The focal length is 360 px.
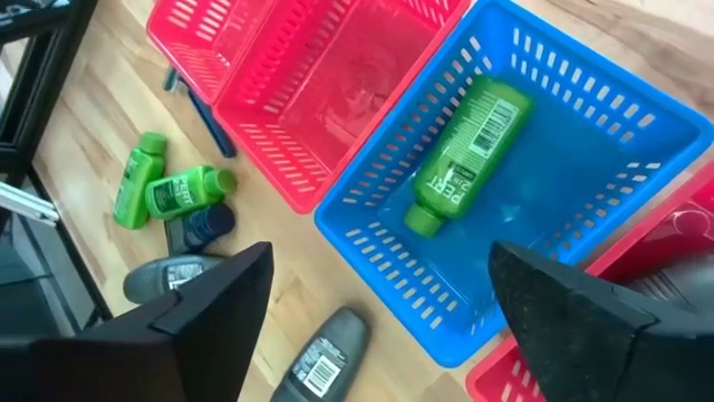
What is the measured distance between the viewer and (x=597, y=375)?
6.7cm

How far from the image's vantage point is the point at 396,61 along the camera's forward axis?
0.829ft

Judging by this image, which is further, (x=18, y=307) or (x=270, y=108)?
(x=18, y=307)

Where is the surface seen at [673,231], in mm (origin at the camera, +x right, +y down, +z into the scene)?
(159, 16, 180)

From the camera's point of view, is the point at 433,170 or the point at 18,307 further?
the point at 18,307

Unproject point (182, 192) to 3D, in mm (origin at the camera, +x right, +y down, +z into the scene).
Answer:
(-154, -6, 320)

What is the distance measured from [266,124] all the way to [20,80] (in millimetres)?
438

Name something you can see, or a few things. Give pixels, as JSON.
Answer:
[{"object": "blue mesh basket", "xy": [608, 124]}]

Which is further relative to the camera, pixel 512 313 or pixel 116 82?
pixel 116 82

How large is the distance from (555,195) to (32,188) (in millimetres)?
644

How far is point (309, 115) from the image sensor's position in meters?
0.286

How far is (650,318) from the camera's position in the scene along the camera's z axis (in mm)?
61

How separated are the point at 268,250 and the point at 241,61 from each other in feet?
0.625

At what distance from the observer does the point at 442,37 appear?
181 millimetres

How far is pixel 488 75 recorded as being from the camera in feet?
0.668

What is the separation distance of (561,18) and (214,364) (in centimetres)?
24.3

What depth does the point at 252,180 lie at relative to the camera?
12.46 inches

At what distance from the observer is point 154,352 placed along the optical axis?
0.174 feet
